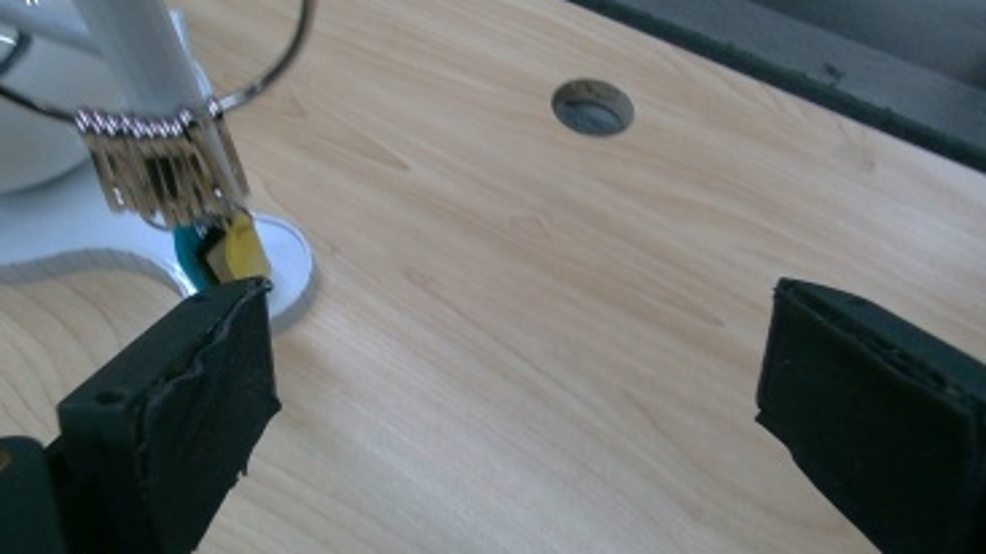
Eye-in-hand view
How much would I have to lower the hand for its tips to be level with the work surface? 14.3 cm
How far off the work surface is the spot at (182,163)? 10.6 cm
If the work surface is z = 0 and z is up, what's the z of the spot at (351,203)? 0.0 cm
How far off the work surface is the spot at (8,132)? 6.5 cm
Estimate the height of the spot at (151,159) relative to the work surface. 11.0 cm
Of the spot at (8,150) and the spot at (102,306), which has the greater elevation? the spot at (8,150)
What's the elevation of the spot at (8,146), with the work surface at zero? 5.8 cm
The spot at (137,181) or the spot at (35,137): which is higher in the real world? the spot at (137,181)
